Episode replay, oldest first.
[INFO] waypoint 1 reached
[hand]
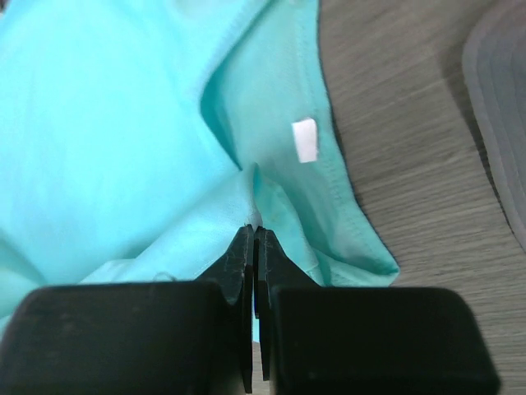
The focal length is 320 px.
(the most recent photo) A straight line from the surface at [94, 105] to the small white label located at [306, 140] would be 21cm long.
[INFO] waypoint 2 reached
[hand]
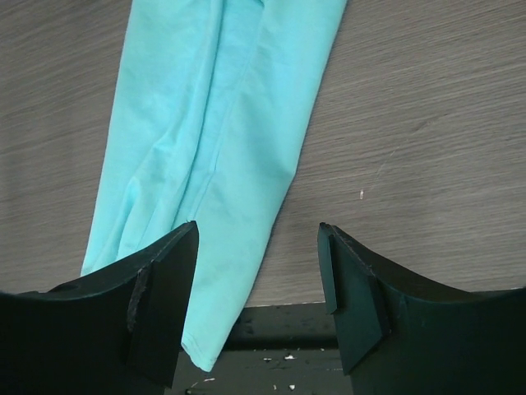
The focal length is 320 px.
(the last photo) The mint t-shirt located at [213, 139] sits 33cm from the camera.
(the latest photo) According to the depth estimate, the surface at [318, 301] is 31cm from the camera.
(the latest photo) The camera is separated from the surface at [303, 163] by 31cm.
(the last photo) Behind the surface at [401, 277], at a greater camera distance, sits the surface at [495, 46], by 18cm.
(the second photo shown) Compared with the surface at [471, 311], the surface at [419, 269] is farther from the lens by 23cm.
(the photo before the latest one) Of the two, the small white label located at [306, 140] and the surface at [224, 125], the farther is the surface at [224, 125].
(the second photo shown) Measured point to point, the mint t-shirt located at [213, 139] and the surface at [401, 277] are 28cm apart.
